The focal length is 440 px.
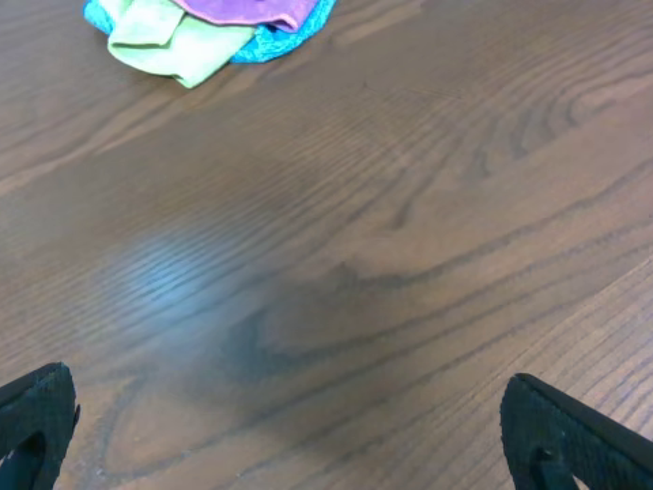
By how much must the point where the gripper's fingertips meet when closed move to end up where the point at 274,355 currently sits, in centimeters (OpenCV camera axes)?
(-2.0, 2.7, 14.8)

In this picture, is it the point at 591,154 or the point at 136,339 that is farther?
the point at 591,154

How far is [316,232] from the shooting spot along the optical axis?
0.936 ft

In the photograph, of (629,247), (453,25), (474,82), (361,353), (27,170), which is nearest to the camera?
(361,353)

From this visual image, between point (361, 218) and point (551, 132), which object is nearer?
point (361, 218)

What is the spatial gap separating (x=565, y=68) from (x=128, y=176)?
35.2 cm

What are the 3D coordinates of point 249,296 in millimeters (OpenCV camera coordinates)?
(-46, 30, 261)

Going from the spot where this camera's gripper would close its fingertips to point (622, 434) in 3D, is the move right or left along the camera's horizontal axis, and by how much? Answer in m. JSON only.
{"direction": "right", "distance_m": 0.053}

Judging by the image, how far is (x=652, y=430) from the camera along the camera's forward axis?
22.6 centimetres

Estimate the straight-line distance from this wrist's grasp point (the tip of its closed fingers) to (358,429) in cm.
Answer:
14.4

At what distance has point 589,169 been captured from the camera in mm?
313

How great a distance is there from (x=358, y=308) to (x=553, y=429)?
17.8 cm

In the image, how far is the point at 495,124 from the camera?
336 millimetres

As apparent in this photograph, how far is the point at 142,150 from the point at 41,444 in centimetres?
28.3

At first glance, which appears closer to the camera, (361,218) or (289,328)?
(289,328)

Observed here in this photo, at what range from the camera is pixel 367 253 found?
10.91 inches

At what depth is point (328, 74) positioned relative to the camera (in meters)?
0.368

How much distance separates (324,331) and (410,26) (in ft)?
0.977

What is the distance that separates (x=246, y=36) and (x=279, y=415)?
304mm

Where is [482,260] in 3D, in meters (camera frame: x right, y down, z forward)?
(0.093, 0.009, 0.275)

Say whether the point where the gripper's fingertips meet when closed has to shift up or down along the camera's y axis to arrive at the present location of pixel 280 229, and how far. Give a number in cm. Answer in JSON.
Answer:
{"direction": "up", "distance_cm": 4.5}

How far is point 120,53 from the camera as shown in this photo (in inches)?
14.14

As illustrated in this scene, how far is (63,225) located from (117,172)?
0.179 feet

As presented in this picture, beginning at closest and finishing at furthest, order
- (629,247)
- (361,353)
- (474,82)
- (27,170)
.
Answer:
1. (361,353)
2. (629,247)
3. (27,170)
4. (474,82)

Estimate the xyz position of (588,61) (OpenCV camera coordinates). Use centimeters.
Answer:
(21.0, -14.8, 37.3)

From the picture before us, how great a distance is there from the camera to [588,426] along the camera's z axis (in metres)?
0.074

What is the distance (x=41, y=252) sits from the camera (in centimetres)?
27.6
